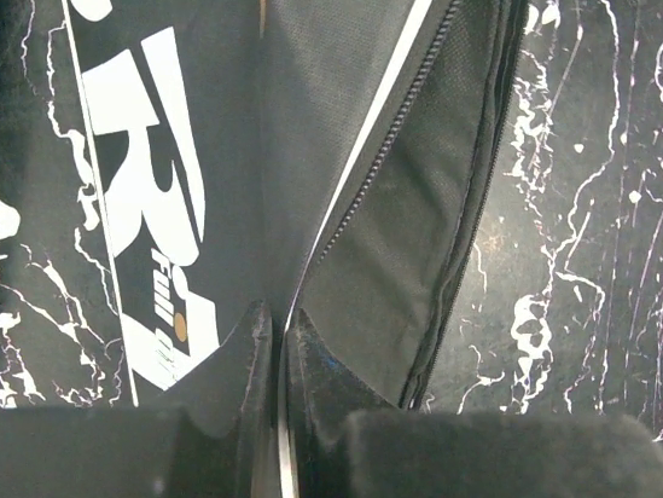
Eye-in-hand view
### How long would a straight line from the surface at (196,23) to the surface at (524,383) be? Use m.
0.286

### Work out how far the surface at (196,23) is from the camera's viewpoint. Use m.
0.230

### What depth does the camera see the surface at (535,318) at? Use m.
0.333

